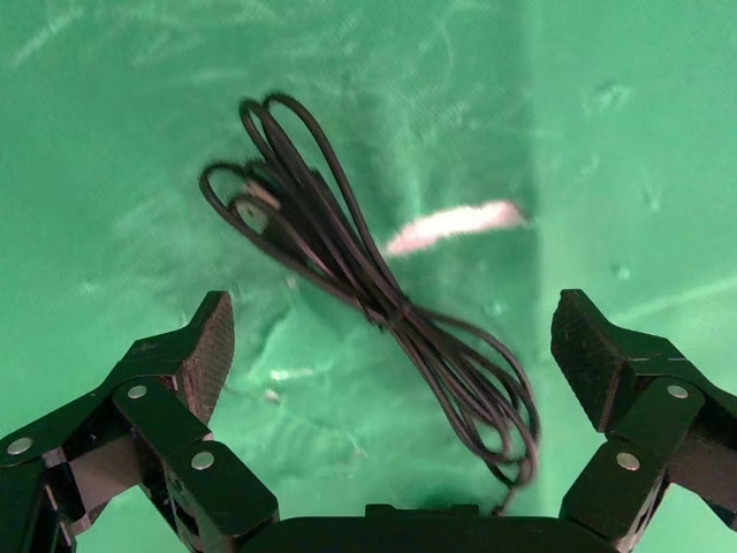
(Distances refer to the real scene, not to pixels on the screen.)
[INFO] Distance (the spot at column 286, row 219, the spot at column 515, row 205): 8 cm
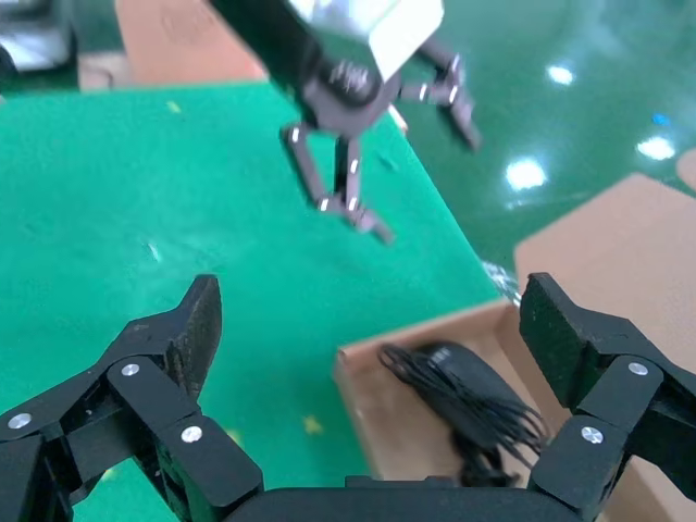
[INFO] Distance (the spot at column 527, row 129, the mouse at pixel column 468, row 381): 140 cm
